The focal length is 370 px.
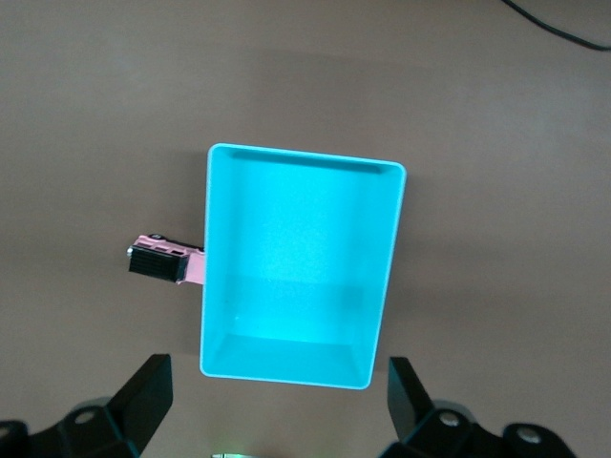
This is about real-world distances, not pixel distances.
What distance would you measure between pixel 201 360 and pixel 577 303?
0.58 metres

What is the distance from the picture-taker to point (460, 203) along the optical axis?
553 mm

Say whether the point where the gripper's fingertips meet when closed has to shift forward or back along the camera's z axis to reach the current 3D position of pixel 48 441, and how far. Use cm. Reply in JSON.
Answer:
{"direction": "back", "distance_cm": 6.2}

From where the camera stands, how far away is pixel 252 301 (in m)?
0.59

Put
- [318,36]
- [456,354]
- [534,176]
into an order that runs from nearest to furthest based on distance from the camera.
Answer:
[318,36] < [534,176] < [456,354]

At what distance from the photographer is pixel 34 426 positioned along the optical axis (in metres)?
0.64

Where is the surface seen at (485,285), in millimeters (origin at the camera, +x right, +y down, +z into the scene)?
(281, 88, 582)

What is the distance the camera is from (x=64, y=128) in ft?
1.73

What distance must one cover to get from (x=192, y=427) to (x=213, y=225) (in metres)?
0.40

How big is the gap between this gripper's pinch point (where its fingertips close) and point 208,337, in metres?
0.37

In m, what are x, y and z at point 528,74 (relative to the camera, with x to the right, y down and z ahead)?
(0.309, -0.218, 0.512)

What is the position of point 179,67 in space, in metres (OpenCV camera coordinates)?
(-0.177, -0.227, 0.509)

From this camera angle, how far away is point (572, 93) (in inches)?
20.37

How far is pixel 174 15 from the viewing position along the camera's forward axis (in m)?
0.49

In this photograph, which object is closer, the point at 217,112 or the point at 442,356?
the point at 217,112

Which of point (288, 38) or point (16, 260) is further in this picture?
point (16, 260)

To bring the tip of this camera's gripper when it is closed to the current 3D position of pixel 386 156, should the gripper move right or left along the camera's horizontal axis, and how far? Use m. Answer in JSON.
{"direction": "right", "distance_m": 0.125}

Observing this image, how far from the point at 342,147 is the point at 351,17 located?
17.2 cm

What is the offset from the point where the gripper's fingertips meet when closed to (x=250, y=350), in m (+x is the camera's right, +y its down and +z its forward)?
(-0.076, 0.122, 0.393)

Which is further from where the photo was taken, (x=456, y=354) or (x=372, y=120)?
(x=456, y=354)

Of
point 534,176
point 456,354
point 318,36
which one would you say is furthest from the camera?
point 456,354

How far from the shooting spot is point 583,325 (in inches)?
23.55

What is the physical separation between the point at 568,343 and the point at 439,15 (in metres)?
0.55

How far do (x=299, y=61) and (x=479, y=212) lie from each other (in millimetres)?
344

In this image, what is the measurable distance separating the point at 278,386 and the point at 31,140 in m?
0.54

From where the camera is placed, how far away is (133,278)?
582 millimetres

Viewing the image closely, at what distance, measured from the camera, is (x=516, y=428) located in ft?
0.33
